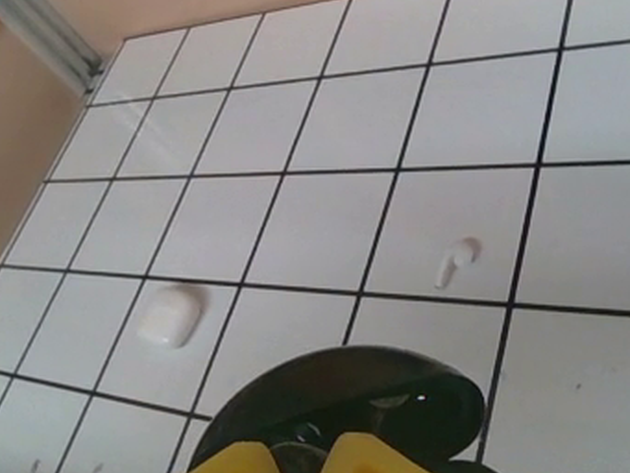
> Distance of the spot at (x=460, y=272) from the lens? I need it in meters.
About 0.455 m from the camera.
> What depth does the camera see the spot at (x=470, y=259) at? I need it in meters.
0.458 m or so.
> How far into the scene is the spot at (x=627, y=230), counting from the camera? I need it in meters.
It's roughly 0.420 m from the lens.
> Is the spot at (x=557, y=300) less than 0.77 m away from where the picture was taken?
Yes
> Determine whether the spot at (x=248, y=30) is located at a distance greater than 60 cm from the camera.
Yes
